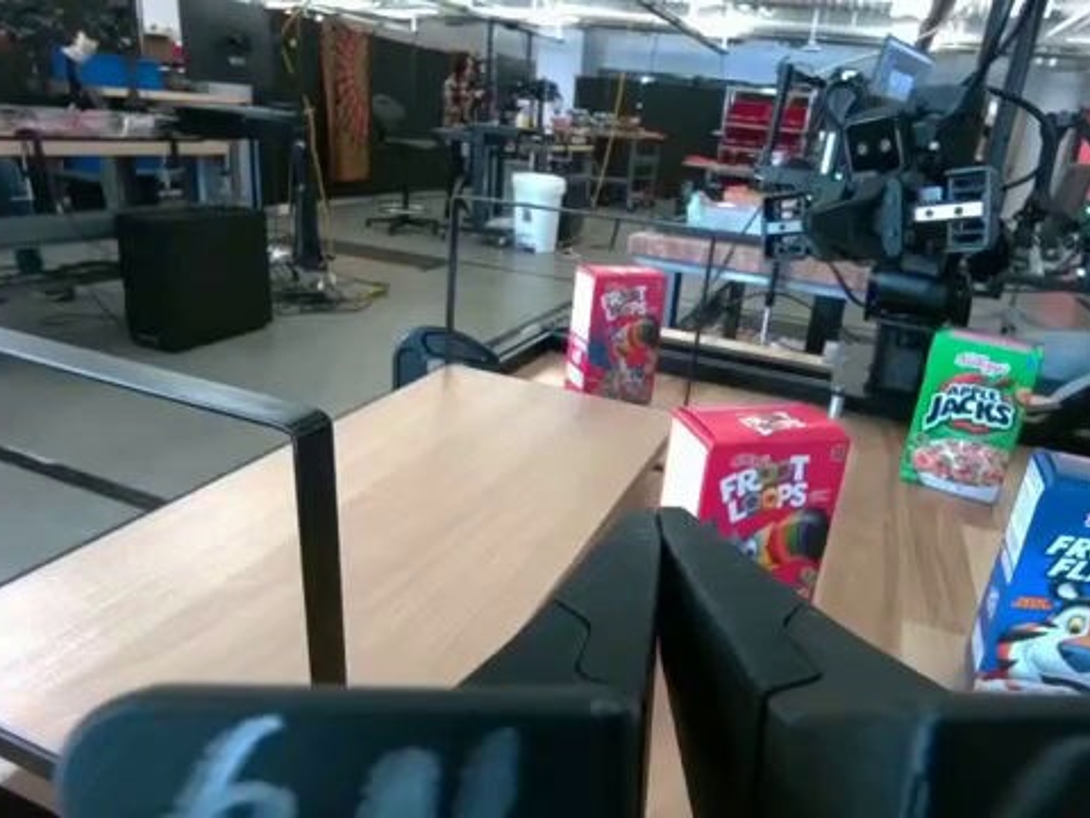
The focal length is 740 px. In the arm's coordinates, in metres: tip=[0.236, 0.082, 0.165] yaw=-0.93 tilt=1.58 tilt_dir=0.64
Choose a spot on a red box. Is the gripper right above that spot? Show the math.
Red box: pixel (755, 455)
Spot straight below the gripper: below the picture
Error right in the picture ≈ 0.062 m
Error up in the picture ≈ 0.199 m
Picture right, in the arm's axes = (cos(yaw), sin(yaw)) = (cos(-0.93), sin(-0.93)) = (0.598, -0.802)
Picture up, in the arm's axes = (-sin(yaw), cos(yaw)) = (0.802, 0.598)
Move = error right × picture right + error up × picture up = 0.062 × (0.598, -0.802) + 0.199 × (0.802, 0.598) = (0.197, 0.069) m
Goal = tip + move = (0.236, 0.082) + (0.197, 0.069) = (0.433, 0.151) m
Length of the move = √(0.197² + 0.069²) = 0.209 m
Lined up (within 0.02 m)? 0.209 ≥ 0.02, so no
